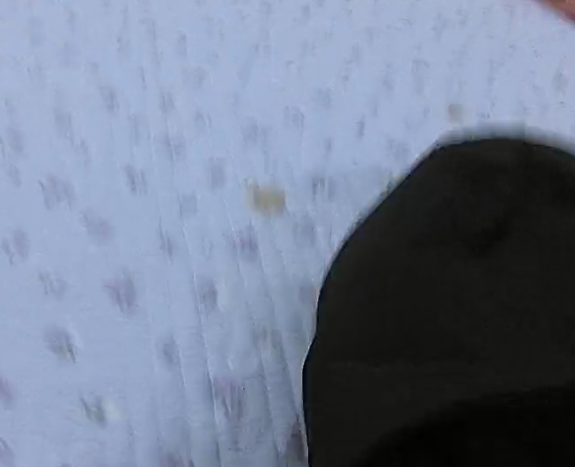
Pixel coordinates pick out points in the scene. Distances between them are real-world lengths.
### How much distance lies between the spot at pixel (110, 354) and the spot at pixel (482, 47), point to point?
Looks like 49.3 centimetres.

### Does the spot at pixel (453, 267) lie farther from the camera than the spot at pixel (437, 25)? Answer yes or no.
No.

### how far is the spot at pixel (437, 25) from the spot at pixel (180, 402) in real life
Around 49.0 centimetres, point to point.

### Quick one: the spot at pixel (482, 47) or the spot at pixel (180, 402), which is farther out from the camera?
I'd go with the spot at pixel (482, 47).

